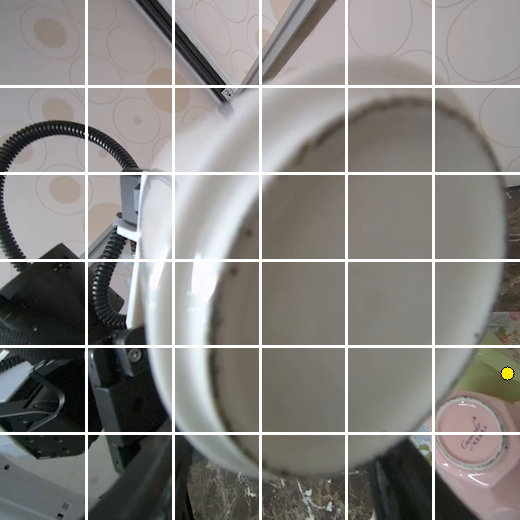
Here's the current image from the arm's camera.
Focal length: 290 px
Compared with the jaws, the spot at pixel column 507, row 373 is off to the right.
